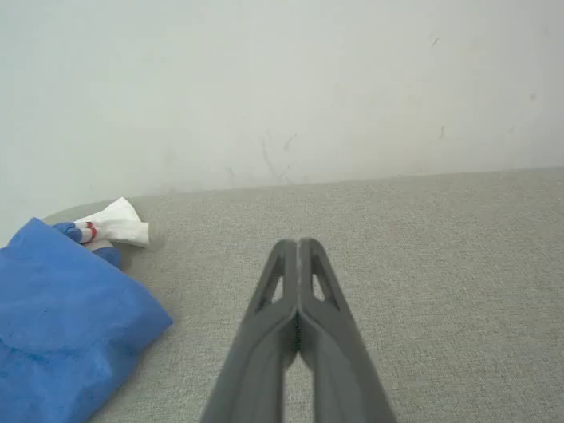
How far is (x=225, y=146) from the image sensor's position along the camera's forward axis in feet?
1.908

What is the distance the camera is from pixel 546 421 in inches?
7.94

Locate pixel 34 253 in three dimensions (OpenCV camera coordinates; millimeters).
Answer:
(-173, 29, 288)

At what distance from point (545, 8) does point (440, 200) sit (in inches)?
11.94

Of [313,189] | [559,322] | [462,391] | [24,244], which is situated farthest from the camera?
[313,189]

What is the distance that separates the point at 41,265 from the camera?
0.921 feet

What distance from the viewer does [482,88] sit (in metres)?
0.518

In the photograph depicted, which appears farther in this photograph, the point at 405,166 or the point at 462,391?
the point at 405,166

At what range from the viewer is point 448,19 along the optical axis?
467 mm

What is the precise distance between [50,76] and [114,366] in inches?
17.36

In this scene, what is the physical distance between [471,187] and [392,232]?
129mm

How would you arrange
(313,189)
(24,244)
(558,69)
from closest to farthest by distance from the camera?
(24,244) < (313,189) < (558,69)

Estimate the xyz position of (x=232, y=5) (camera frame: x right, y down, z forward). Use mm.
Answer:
(-60, -248, 470)

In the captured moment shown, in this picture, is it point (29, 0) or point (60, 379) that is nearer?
point (60, 379)

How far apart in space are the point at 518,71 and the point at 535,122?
9.0 cm

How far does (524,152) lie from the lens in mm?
576

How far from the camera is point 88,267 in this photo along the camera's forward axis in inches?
10.76

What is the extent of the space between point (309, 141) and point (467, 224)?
284mm

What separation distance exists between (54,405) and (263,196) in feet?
0.873

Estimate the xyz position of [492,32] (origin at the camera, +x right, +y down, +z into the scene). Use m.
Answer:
(0.269, -0.229, 0.474)

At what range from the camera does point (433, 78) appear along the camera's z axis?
1.681 feet

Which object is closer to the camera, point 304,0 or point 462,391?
point 462,391

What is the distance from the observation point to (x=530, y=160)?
582 mm
